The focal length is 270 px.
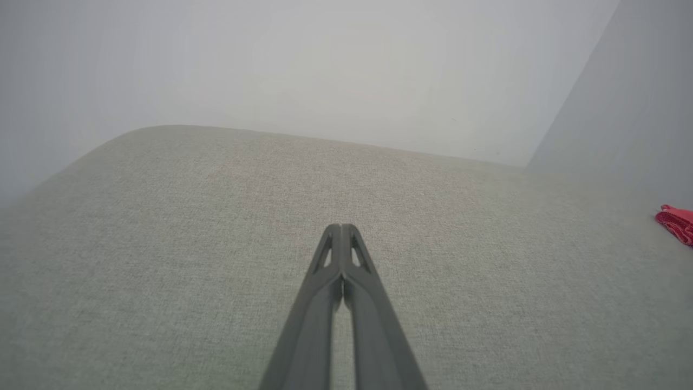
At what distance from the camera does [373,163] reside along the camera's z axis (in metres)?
0.39

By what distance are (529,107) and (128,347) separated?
80.3cm

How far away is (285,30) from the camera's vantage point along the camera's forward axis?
0.53 metres

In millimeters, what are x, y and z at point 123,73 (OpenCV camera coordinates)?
(-475, -241, 546)

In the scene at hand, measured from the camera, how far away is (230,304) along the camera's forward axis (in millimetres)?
189

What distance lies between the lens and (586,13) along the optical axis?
51.4cm

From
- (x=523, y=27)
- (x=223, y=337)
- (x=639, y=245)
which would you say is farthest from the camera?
(x=523, y=27)

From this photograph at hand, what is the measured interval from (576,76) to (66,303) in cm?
90.3

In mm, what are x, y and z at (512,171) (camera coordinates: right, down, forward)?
(276, -23, 432)

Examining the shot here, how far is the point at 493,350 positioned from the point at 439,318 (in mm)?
42

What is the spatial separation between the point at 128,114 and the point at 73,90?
11.7 centimetres

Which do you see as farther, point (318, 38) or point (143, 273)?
point (318, 38)

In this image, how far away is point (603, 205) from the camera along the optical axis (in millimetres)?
378

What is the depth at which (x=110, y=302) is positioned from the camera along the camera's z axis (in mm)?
178

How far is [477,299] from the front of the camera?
0.22m

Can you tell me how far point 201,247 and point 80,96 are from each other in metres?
0.63

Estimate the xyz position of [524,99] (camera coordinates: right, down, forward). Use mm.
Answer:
(426, -205, 620)

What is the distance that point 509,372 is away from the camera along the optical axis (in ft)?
0.58

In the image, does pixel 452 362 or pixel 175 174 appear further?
pixel 175 174

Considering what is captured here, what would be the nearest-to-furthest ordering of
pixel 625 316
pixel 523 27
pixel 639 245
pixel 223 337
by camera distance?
1. pixel 223 337
2. pixel 625 316
3. pixel 639 245
4. pixel 523 27

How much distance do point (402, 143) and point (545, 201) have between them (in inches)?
14.39

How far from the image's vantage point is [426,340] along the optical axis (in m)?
0.19

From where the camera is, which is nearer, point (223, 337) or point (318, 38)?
point (223, 337)
